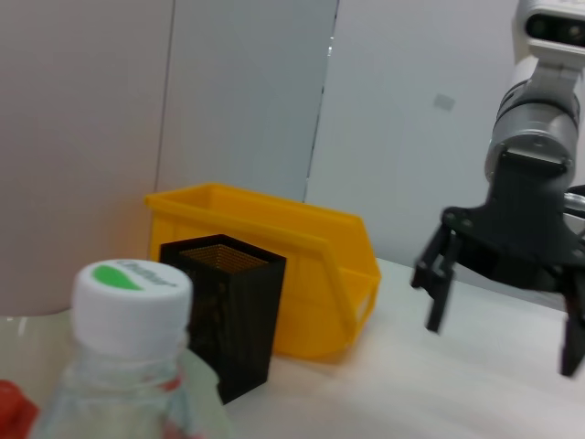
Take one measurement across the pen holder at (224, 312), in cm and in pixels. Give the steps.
Physical size: about 13.0 cm
Opposite edges: (214, 235), (264, 382)
Size in the image = sqrt((264 - 214)^2 + (382 - 235)^2) = 155 px
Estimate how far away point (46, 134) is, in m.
0.469
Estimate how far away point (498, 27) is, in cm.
84.9
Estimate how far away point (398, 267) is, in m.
0.888
